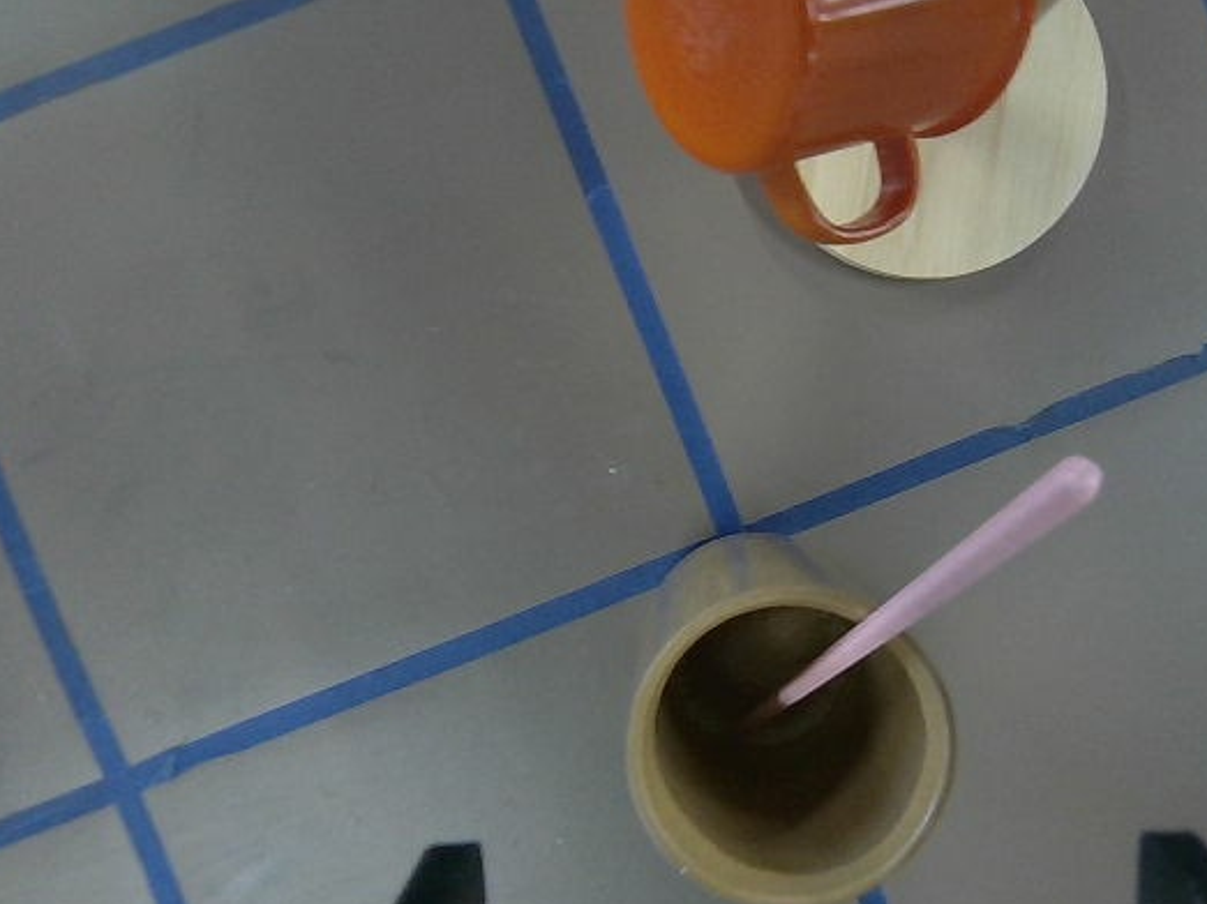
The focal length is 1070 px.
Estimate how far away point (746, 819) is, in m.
0.314
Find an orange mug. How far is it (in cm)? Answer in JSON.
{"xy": [795, 42], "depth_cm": 21.8}
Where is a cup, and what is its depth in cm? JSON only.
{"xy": [795, 810], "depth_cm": 32.6}
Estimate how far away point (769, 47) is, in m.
0.224
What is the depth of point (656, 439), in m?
0.392
